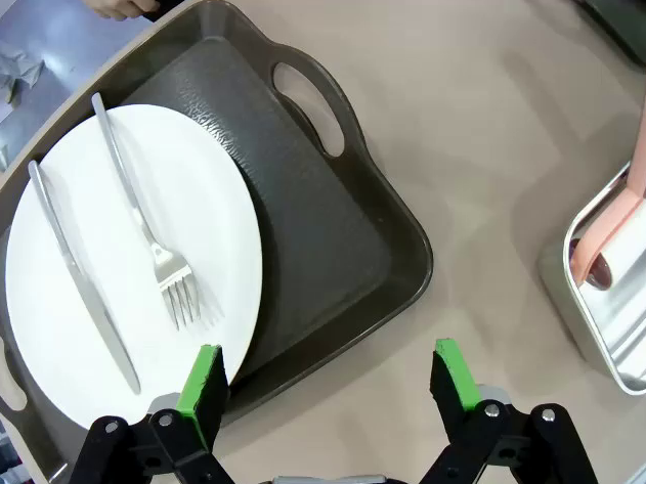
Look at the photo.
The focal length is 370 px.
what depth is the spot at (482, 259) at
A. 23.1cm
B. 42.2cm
A. 23.1cm
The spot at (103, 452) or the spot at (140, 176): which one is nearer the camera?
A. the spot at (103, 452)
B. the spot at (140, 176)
A. the spot at (103, 452)
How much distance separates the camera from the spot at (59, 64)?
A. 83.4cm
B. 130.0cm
B. 130.0cm
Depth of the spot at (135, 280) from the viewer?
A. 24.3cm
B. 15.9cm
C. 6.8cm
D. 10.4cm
A. 24.3cm
